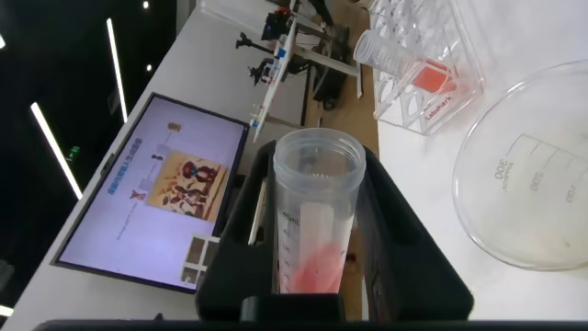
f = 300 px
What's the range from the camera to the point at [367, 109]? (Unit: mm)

Estimated at 2300 mm.

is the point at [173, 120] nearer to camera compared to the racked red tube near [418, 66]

no

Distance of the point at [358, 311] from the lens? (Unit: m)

Depth: 1.643 m.

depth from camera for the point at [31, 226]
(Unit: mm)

Somewhere near 4593 mm.

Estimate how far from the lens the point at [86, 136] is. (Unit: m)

Depth: 4.986 m.

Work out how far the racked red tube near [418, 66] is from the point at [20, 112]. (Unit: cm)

About 506.3 cm apart.

